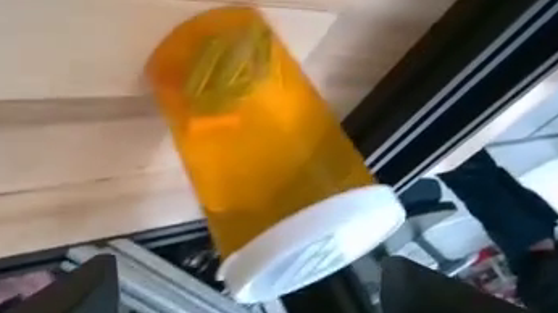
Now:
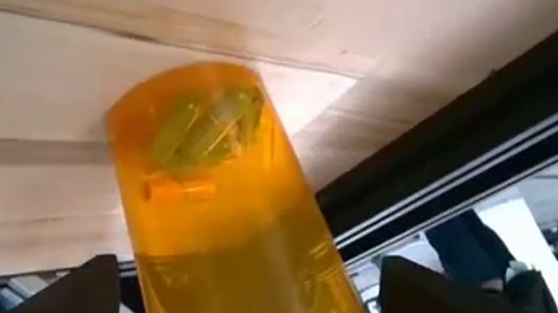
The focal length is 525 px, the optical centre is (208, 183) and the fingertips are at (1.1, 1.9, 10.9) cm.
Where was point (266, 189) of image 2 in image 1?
[290, 114]
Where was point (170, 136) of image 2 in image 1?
[198, 75]
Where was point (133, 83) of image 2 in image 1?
[159, 36]
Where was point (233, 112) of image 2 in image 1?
[246, 48]
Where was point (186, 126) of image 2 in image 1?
[210, 65]
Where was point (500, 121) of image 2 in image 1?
[473, 36]
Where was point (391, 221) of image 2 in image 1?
[407, 145]
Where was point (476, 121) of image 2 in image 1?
[452, 39]
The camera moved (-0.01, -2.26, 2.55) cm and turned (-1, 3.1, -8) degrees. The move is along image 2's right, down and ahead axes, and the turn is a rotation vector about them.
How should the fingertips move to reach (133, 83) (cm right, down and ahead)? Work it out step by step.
In image 1: (159, 36)
Lens distortion: small
Without the rotation = (159, 36) rotated by (1, -3.1, 8) degrees = (152, 18)
Shift in y = 18 - 83 = -65 px
Pixels from centre = 18 - 183 = -165 px
Depth = (focal length * move down - pixels from centre * move ahead) / shift = (525 * (-2.26) - (-165) * 2.55) / (-65) = (-1186.5 - (-420.75)) / (-65) = -765.75 / (-65) = 11.8 cm
Right of the camera = (x - centre x) * depth / focal length = (133 - 208) * 11.8 / 525 = -1.7 cm
Down from the camera = (y - centre y) * depth / focal length = (83 - 183) * 11.8 / 525 = -2.2 cm
From the fingertips = (right, down, depth) - fingertips = (-1.7, -2.2, 11.8) - (1.1, 1.9, 10.9) = (-2.8, -4.1, 0.9) cm
Between the fingers? no
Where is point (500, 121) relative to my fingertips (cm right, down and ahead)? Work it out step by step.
In image 1: (473, 36)
Lens distortion: small
Without the rotation = (473, 36) rotated by (1, -3.1, 8) degrees = (457, 66)
Shift in y = 66 - 121 = -55 px
Pixels from centre = 66 - 183 = -117 px
Depth = (focal length * move down - pixels from centre * move ahead) / shift = (525 * (-2.26) - (-117) * 2.55) / (-55) = (-1186.5 - (-298.35)) / (-55) = -888.15 / (-55) = 16.1 cm
Right of the camera = (x - centre x) * depth / focal length = (500 - 208) * 16.1 / 525 = 9.0 cm
Down from the camera = (y - centre y) * depth / focal length = (121 - 183) * 16.1 / 525 = -1.9 cm
From the fingertips = (right, down, depth) - fingertips = (9.0, -1.9, 16.1) - (1.1, 1.9, 10.9) = (7.9, -3.8, 5.2) cm
Between the fingers? no
